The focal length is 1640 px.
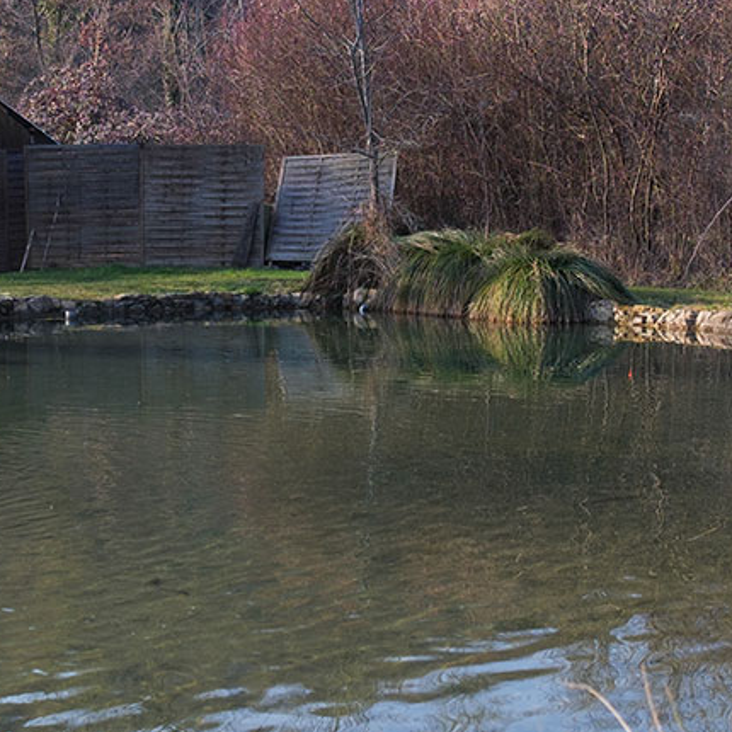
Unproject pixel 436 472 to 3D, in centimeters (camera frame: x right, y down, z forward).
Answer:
(35, 53, 827)

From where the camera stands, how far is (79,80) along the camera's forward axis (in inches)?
952

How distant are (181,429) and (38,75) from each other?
19.9 metres

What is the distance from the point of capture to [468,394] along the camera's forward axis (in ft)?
36.4

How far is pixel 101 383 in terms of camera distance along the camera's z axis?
11.6 m

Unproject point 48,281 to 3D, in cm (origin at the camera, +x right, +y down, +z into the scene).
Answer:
(-362, -96, 1854)

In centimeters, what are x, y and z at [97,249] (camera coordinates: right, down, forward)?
(-334, -145, 2026)

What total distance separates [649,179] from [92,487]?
11140 mm

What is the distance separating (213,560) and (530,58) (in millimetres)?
13038

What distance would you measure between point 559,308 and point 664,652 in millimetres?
10239

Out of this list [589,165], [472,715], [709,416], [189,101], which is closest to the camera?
[472,715]

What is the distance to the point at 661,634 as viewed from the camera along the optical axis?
5.37 m

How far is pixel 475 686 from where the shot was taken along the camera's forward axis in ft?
16.1

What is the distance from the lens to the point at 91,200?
66.1 ft

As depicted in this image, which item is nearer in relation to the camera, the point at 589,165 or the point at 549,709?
the point at 549,709

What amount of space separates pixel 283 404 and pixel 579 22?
8.91m

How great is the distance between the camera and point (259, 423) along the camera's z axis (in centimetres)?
984

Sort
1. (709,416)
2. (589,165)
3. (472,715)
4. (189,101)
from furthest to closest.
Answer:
(189,101) → (589,165) → (709,416) → (472,715)

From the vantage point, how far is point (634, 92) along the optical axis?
1771cm

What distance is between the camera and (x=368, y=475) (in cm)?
820

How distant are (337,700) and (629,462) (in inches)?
156

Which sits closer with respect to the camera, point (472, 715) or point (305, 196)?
point (472, 715)

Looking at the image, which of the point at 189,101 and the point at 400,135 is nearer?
the point at 400,135
